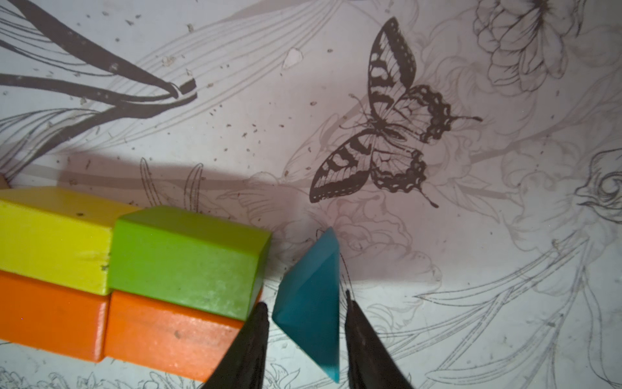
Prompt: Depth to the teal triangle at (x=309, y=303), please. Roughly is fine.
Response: 4 inches

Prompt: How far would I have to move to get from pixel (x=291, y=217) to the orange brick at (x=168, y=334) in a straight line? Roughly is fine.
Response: 3 inches

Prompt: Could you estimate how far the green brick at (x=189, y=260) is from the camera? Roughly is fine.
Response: 4 inches

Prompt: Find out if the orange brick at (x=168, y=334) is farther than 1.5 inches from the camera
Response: Yes

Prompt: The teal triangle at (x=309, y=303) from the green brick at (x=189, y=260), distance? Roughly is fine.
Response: 2 inches

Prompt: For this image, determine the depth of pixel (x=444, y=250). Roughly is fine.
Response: 5 inches

